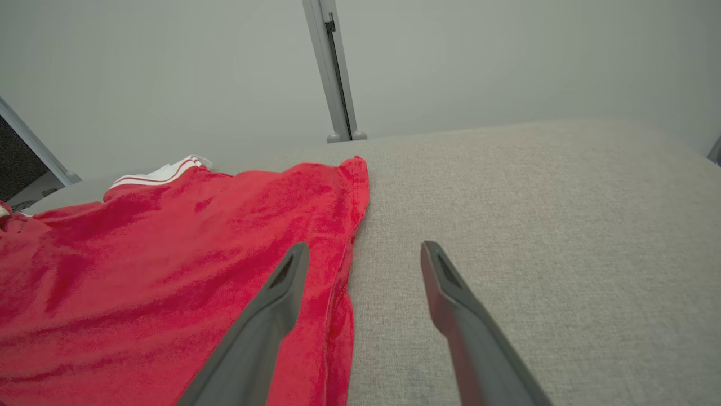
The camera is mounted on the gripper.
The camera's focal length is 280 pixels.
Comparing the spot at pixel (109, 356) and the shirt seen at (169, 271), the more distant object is the shirt seen at (169, 271).
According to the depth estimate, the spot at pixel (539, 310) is 17.6 centimeters from the camera.
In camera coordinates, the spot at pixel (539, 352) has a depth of 16.0 centimeters.
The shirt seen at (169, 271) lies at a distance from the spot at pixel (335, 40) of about 58.2 centimeters.
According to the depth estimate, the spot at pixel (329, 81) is 66.0 centimeters from the camera.
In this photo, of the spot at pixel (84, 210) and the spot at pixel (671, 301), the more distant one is the spot at pixel (84, 210).
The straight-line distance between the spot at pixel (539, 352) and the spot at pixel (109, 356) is 28.0 centimeters.
